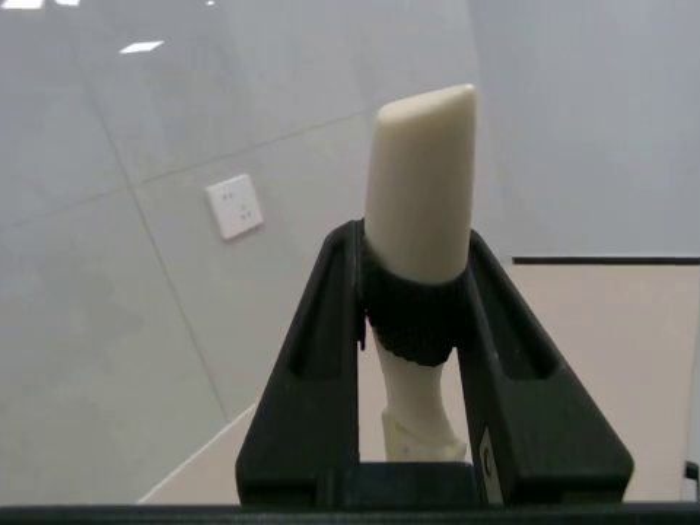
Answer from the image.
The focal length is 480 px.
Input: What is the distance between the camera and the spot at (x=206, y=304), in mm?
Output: It's about 772 millimetres away.
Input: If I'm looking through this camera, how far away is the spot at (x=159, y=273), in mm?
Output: Estimated at 712 millimetres.
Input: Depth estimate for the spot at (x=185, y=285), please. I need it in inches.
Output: Close to 29.3 inches.
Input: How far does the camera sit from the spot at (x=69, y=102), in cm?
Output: Close to 58.9 centimetres.
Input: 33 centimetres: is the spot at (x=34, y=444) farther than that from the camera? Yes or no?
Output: Yes
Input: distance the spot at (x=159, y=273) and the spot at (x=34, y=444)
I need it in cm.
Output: 25.9 centimetres or so.
